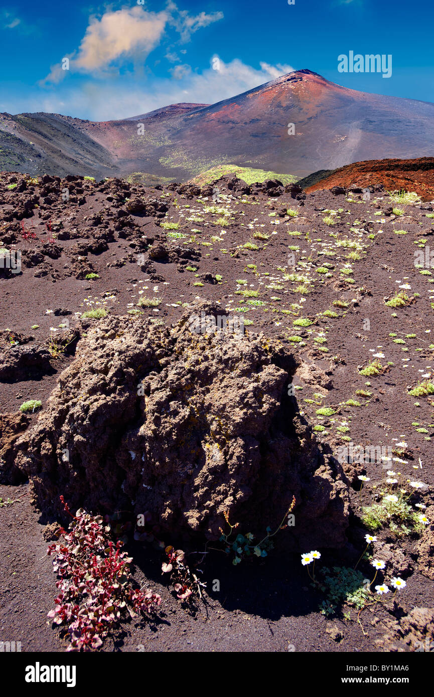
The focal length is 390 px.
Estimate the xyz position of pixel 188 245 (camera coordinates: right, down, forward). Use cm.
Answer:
(-83, -300, 1148)

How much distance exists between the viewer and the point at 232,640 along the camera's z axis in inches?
110

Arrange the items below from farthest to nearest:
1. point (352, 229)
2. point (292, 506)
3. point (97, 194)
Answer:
point (97, 194)
point (352, 229)
point (292, 506)

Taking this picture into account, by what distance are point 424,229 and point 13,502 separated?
510 inches

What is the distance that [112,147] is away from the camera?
1967 inches

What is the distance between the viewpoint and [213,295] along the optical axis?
8992 mm

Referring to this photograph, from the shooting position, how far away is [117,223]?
40.0 ft

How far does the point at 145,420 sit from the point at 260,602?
173 centimetres

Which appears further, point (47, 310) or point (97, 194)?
point (97, 194)

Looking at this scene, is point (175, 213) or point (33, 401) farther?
point (175, 213)

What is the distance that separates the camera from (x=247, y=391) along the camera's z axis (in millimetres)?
3367

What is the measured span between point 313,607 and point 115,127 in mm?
63758

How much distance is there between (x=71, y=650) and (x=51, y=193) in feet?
49.1

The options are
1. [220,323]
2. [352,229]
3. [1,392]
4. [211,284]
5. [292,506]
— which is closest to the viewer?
[292,506]

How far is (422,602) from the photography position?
10.3 feet

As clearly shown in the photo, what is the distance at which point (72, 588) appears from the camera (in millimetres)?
3096

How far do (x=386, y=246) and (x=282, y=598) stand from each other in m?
10.7

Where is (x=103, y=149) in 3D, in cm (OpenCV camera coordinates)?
(-1392, -2441, 4847)

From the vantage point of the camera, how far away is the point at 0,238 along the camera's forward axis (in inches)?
443

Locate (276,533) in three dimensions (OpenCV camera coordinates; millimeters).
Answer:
(520, 1625, 3471)

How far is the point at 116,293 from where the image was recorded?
8.77 meters

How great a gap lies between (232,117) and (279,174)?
903 inches

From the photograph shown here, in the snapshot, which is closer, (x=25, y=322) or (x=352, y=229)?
(x=25, y=322)
